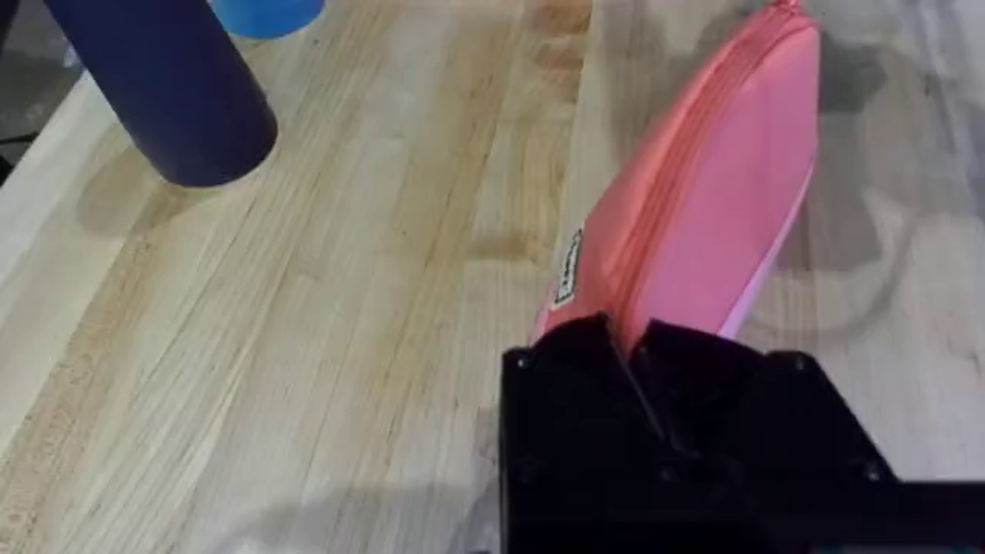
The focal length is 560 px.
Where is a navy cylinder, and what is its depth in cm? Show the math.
Location: (170, 85)
Endpoints: (112, 108), (226, 34)
Size in pixels = sqrt((226 - 112)^2 + (108 - 34)^2) = 136 px
Real size: about 6.7 cm
Depth = focal length * real size / size in pixels = 560 * 6.7 / 136 = 27.6 cm
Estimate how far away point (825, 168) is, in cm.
32.7
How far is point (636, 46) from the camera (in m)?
0.373
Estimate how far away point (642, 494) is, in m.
0.105
